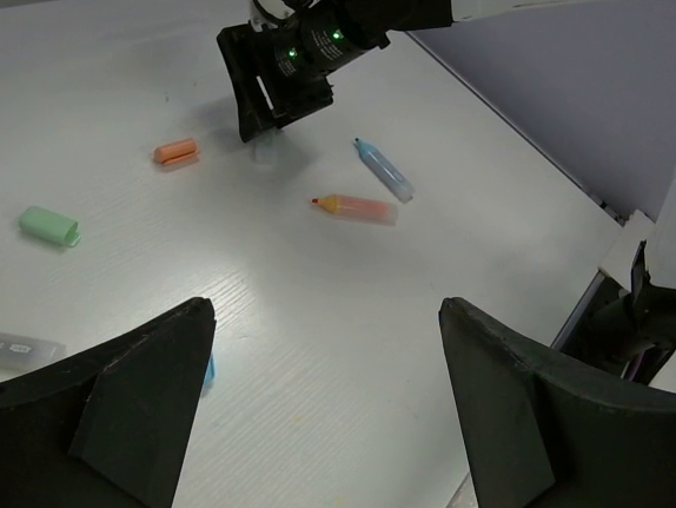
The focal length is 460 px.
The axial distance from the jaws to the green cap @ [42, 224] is 18.2 cm.
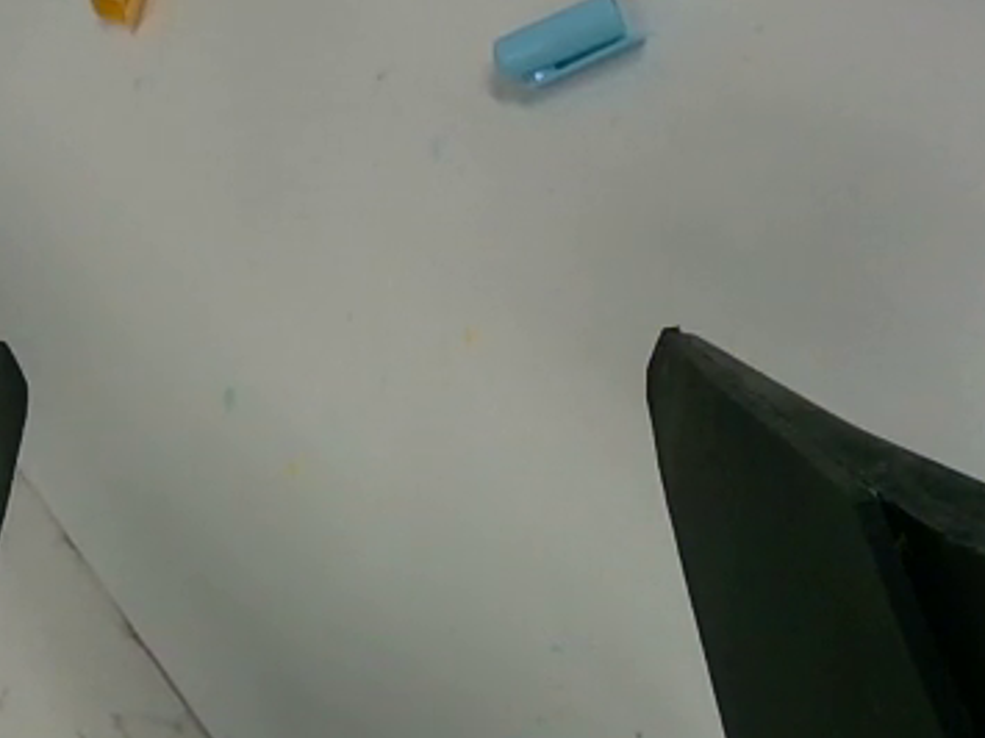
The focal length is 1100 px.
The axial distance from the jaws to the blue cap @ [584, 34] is 17.1 cm.
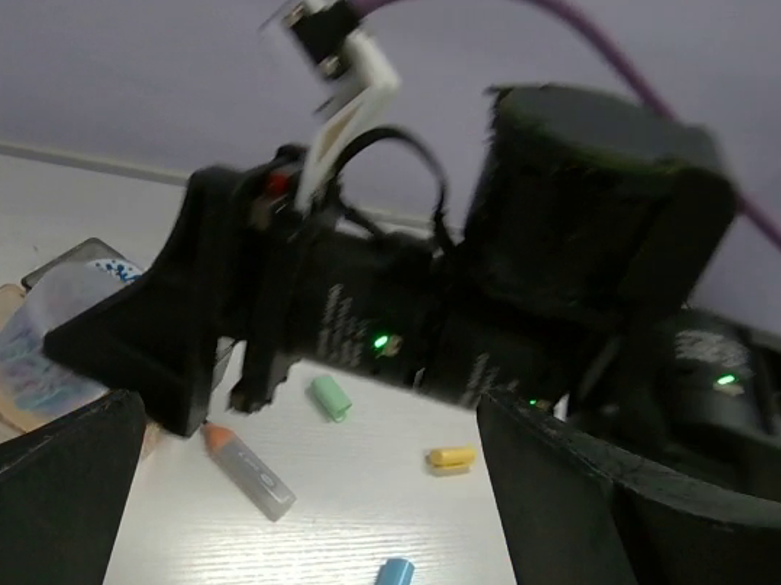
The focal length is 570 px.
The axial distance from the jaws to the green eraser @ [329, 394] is 20.8 cm.
